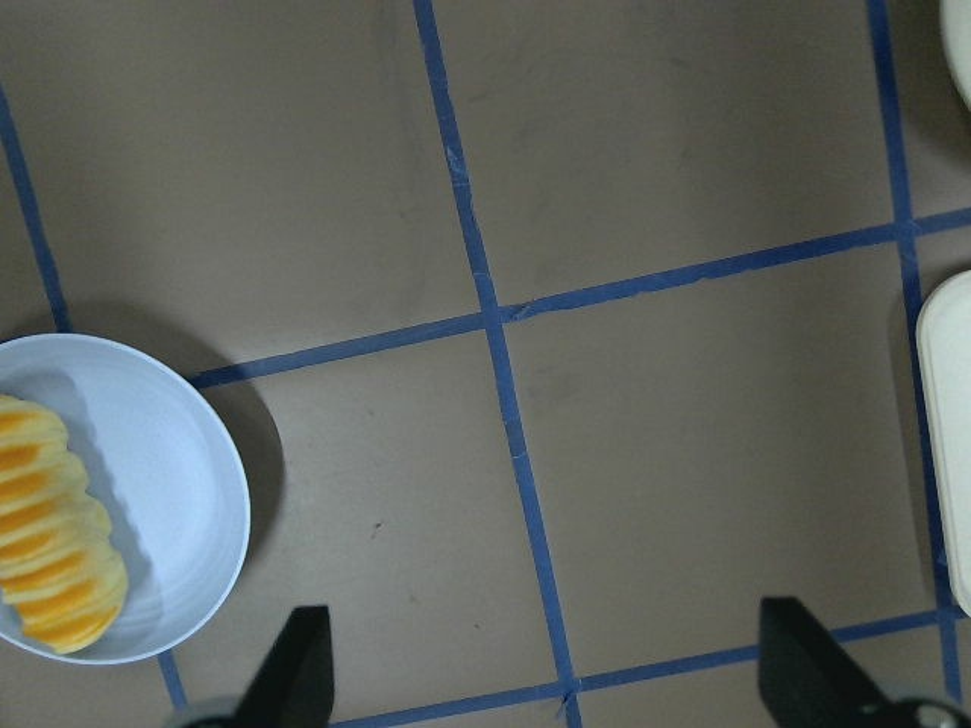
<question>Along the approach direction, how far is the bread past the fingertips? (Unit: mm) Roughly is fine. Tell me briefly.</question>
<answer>223 millimetres forward.</answer>
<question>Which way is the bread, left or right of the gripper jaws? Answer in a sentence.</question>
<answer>For the bread, it's left.</answer>
